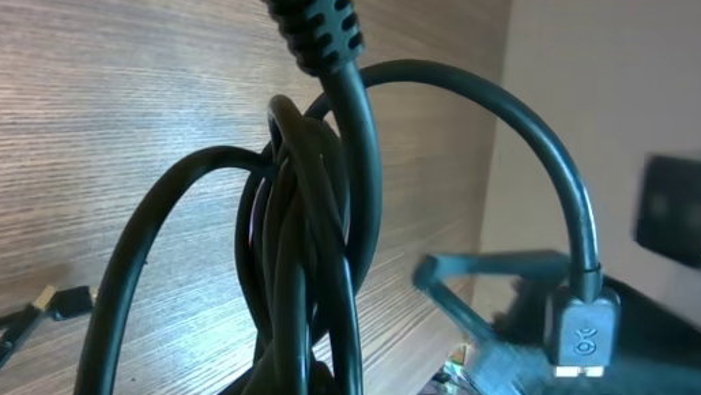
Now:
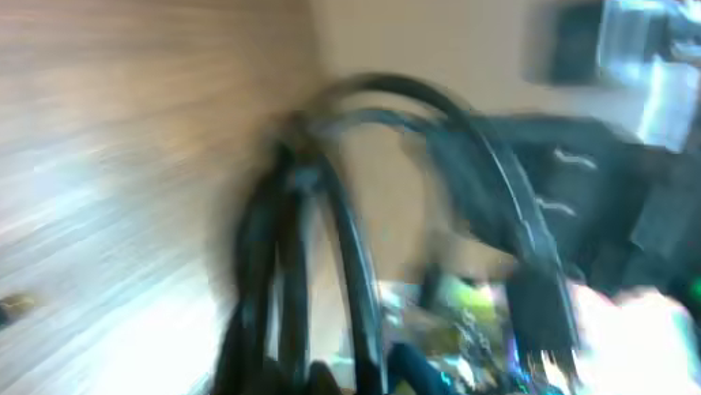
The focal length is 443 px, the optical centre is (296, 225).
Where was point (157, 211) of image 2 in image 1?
hidden
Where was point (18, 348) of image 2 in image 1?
[205, 287]
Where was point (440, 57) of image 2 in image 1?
[622, 147]
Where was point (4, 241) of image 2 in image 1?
[226, 195]
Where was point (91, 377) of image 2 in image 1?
[240, 335]
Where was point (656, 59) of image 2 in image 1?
out of view
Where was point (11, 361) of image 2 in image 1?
[197, 297]
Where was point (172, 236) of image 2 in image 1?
hidden
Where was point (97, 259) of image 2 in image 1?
hidden
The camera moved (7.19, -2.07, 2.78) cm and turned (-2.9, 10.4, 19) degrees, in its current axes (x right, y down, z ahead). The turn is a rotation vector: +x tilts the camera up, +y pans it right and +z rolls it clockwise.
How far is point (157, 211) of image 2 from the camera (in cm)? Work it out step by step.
Match in image 1: hidden, so can't triangulate
Estimated depth: about 39.8 cm
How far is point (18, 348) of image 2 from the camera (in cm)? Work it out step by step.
Match in image 1: (205, 287)
Lens distortion: small
Without the rotation = (205, 287) rotated by (2.9, -10.4, -19) degrees = (143, 308)
Shift in x = 143 - 18 = 125 px
Pixels from centre = 143 - 296 = -153 px
Depth = (focal length * move right - pixels from centre * move ahead) / shift = (443 * 7.19 - (-153) * 2.78) / 125 = (3185.17 - (-425.34)) / 125 = 3610.51 / 125 = 28.9 cm
